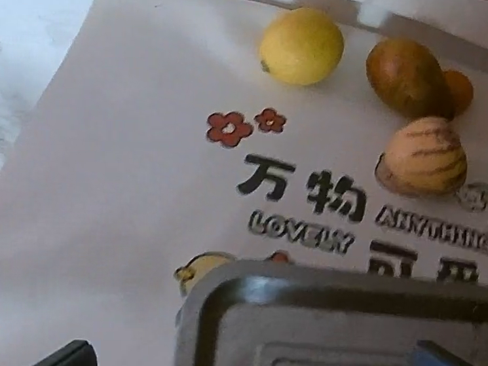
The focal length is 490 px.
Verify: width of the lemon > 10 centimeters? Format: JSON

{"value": false}

